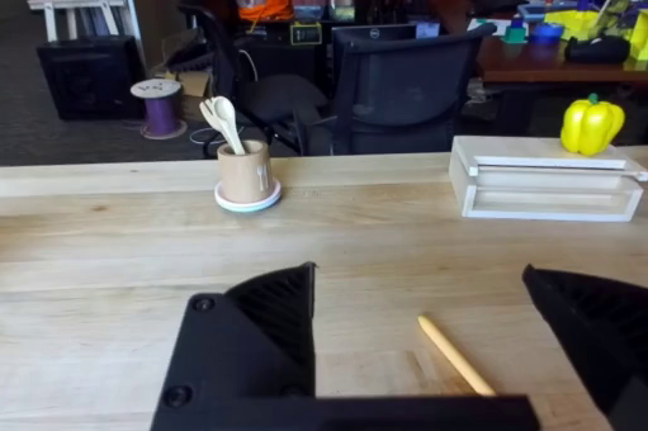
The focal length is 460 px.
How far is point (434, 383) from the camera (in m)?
0.332
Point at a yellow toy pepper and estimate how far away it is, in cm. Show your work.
Position in the image: (595, 118)
Endpoints: (567, 109), (611, 141)
Apparent size = sqrt((611 - 567)^2 + (141 - 109)^2) = 54 px
Physical size ≈ 5.8 cm
Distance = focal length * physical size / apparent size = 460 * 5.8 / 54 = 49.4 cm
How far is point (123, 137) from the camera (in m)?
2.588
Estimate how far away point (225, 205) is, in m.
0.502
